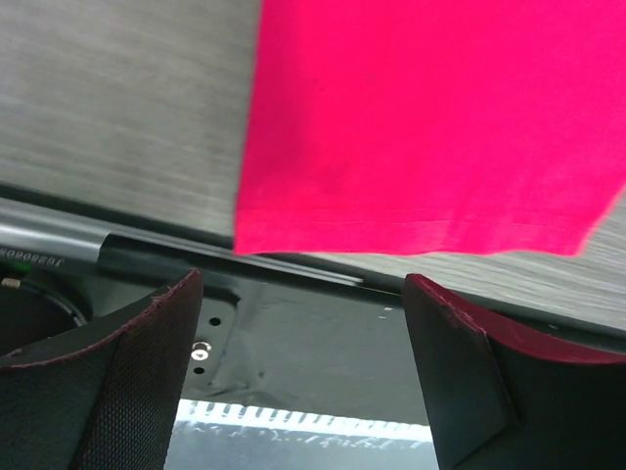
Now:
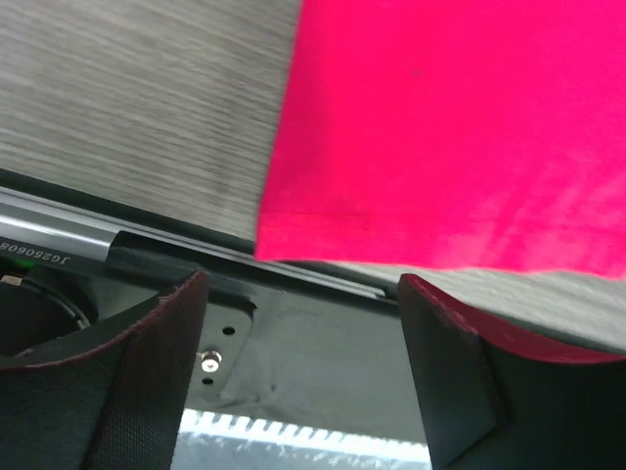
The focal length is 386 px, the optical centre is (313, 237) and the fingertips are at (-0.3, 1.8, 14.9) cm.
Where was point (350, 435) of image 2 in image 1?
[339, 417]
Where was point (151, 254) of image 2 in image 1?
[138, 253]
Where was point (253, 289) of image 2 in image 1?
[236, 281]
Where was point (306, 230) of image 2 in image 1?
[281, 224]
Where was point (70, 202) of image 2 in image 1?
[62, 208]
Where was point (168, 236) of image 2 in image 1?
[154, 236]
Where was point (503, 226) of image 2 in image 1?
[461, 212]
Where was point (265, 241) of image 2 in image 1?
[242, 236]
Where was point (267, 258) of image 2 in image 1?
[246, 252]
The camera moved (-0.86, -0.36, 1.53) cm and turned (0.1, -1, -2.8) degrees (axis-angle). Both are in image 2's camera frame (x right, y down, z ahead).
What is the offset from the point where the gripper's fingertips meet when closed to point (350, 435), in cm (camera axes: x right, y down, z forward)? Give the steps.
Match in image 1: (339, 417)
Lens distortion: small
Corrected for the turn = (339, 417) rotated by (-0.1, 1, 2.8) degrees = (337, 419)
Disparity in y = 419 - 435 = -16 px
Pixels from centre = 419 - 237 = 182 px
Depth = (focal length · move down - pixels from centre · move ahead) / disparity = (386 · (-0.36) - 182 · 1.53) / (-16) = (-138.96 - 278.46) / (-16) = -417.42 / (-16) = 26.1 cm
Right of the camera = (x - centre x) · depth / focal length = (350 - 313) · 26.1 / 386 = 2.5 cm
Down from the camera = (y - centre y) · depth / focal length = (435 - 237) · 26.1 / 386 = 13.4 cm
From the fingertips = (right, down, depth) - fingertips = (2.5, 13.4, 26.1) - (-0.3, 1.8, 14.9) = (2.8, 11.6, 11.2) cm
Between the fingers? no
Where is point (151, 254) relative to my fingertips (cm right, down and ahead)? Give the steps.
Match in image 1: (138, 253)
Lens distortion: small
Corrected for the turn = (138, 253) rotated by (-0.1, 1, 2.8) degrees = (145, 245)
Disparity in y = 245 - 254 = -9 px, too small to triangulate
Estimated depth ≈ 16.8 cm
Right of the camera = (x - centre x) · depth / focal length = (151 - 313) · 16.8 / 386 = -7.1 cm
Down from the camera = (y - centre y) · depth / focal length = (254 - 237) · 16.8 / 386 = 0.7 cm
From the fingertips = (right, down, depth) - fingertips = (-7.1, 0.7, 16.8) - (-0.3, 1.8, 14.9) = (-6.8, -1.1, 1.9) cm
Between the fingers? no
